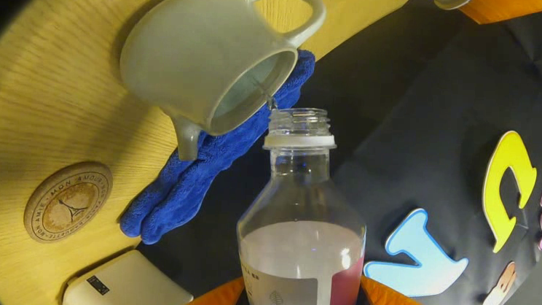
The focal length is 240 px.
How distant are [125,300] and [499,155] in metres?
0.816

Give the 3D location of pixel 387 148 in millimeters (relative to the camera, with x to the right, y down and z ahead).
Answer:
(222, -13, 409)

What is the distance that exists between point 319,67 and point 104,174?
435 mm

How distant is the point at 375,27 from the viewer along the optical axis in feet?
1.529

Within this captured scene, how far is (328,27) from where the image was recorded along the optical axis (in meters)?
0.330

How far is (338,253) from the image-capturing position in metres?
0.077

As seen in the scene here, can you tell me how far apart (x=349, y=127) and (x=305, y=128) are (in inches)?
14.05

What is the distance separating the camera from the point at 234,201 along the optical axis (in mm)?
420

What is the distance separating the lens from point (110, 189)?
18.7 cm

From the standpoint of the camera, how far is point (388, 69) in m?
0.438

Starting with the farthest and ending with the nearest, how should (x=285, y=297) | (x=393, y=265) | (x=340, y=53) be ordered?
(x=340, y=53) → (x=393, y=265) → (x=285, y=297)

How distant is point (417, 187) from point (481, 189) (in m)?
0.201

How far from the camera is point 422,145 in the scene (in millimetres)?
403

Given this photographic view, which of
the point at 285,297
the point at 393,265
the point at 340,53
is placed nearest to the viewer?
the point at 285,297

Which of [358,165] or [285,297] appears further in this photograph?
[358,165]

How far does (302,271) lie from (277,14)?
0.863 feet

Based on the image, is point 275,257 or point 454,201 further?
point 454,201

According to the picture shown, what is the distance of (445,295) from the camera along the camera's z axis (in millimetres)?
369

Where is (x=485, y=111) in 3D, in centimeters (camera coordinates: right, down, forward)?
(53.5, -14.4, 39.7)

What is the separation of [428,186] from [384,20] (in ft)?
1.576

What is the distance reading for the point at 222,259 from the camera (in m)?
0.421

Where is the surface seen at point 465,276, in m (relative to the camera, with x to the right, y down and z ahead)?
(0.510, 0.362, 0.368)

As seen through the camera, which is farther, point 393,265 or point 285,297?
point 393,265
